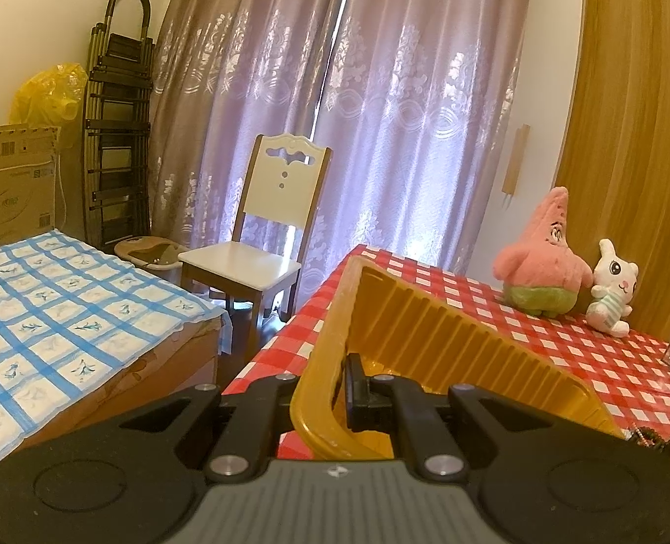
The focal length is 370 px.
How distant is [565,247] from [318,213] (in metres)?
1.194

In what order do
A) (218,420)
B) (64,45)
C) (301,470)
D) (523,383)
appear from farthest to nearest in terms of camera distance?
(64,45)
(523,383)
(218,420)
(301,470)

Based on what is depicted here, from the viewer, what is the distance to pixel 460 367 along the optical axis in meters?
0.298

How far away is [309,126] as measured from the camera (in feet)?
5.105

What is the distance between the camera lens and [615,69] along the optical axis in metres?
0.518

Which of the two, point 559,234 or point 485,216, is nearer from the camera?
point 559,234

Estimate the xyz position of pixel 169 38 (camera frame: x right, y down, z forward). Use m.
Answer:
(-0.954, -1.344, 1.642)

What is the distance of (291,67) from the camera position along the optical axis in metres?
1.503

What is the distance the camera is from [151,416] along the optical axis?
71mm

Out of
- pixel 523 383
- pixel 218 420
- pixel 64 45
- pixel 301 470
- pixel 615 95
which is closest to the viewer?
pixel 301 470

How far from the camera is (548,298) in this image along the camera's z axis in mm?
581

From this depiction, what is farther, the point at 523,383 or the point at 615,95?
the point at 615,95

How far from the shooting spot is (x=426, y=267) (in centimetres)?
72.5

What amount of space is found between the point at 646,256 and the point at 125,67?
2318 mm

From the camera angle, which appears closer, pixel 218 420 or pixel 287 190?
pixel 218 420

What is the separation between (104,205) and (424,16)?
1823mm

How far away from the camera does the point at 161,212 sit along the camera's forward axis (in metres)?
1.919

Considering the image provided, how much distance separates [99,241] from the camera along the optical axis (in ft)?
5.308

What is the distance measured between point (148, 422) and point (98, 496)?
0.028m

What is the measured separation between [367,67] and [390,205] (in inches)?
25.13

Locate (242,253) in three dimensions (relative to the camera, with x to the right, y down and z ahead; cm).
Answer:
(-40.4, -8.1, 157.4)

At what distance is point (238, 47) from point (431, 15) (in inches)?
36.54

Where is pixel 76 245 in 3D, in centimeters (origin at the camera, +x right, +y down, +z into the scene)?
(-88.7, -9.1, 103.2)
